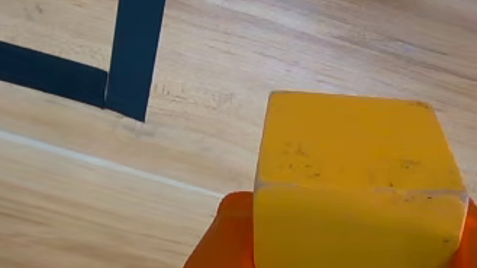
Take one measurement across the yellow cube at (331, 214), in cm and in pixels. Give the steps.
True size ≈ 4.3 cm
Opposite edges: (254, 209), (461, 224)
Size in pixels = √((461 - 254)² + (224 - 209)²) = 208 px
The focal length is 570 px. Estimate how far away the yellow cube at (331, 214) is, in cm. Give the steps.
Distance from the camera = focal length × true size / size in pixels = 570 × 4.3 / 208 = 11.8 cm
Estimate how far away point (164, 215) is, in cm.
30.0
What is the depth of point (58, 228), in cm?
30.9
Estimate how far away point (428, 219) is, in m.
0.117
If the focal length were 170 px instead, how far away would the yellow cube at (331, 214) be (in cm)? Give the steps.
Distance from the camera = focal length × true size / size in pixels = 170 × 4.3 / 208 = 3.5 cm
